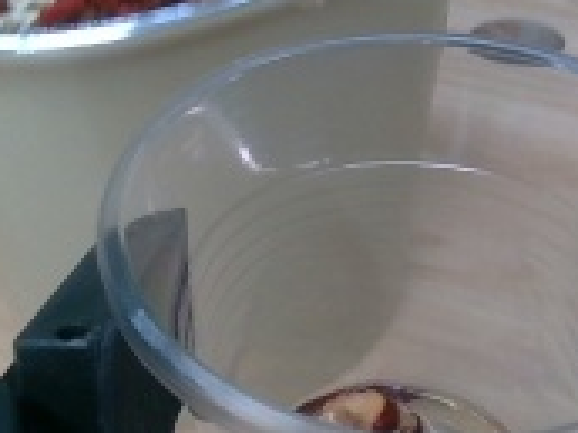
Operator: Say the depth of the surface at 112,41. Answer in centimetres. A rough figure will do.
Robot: Its depth is about 12 cm.
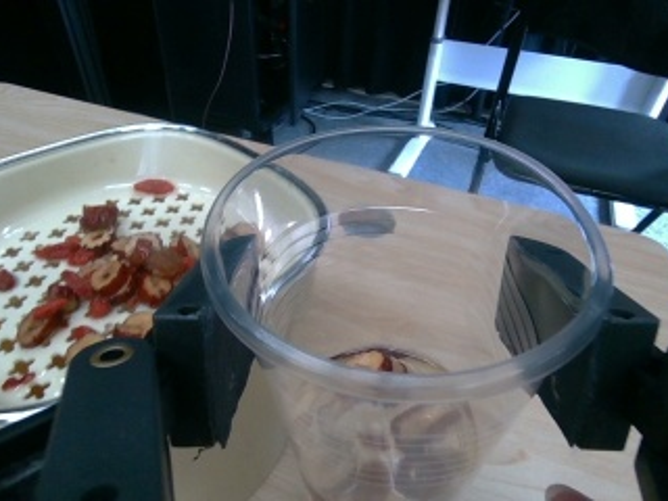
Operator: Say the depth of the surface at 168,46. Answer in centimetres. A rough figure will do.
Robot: Its depth is about 145 cm.
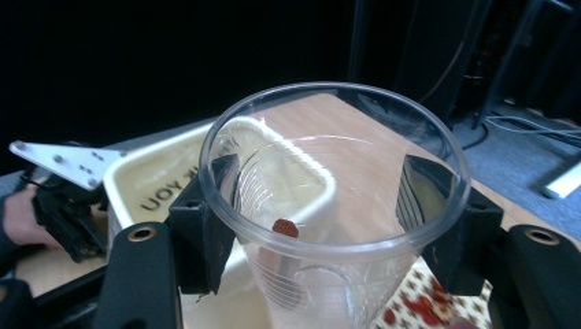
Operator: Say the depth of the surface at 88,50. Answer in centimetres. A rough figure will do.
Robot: Its depth is about 108 cm.
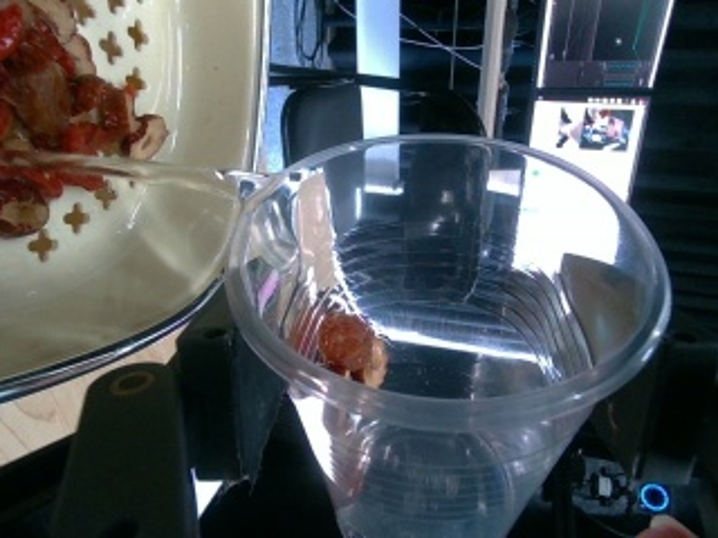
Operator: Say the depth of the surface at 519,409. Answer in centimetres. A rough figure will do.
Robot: Its depth is about 6 cm.
